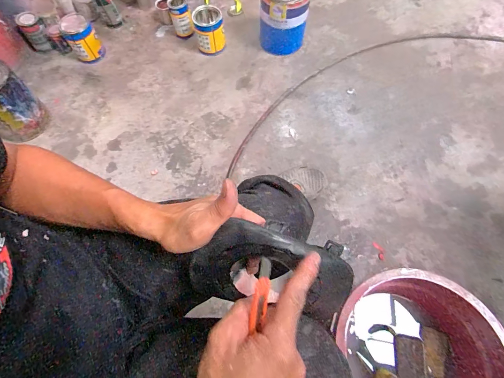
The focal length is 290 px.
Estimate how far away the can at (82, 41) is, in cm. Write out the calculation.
Opposite edges: (66, 15), (97, 61)
Actual size ≈ 20.5 cm
Size in pixels = √((97 - 66)² + (61 - 15)²) = 55 px
Distance = focal length × actual size / size in pixels = 290 × 20.5 / 55 = 108.1 cm
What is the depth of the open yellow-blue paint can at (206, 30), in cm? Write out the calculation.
Opposite edges: (205, 4), (215, 55)
Actual size ≈ 19.4 cm
Size in pixels = √((215 - 205)² + (55 - 4)²) = 52 px
Distance = focal length × actual size / size in pixels = 290 × 19.4 / 52 = 108.2 cm
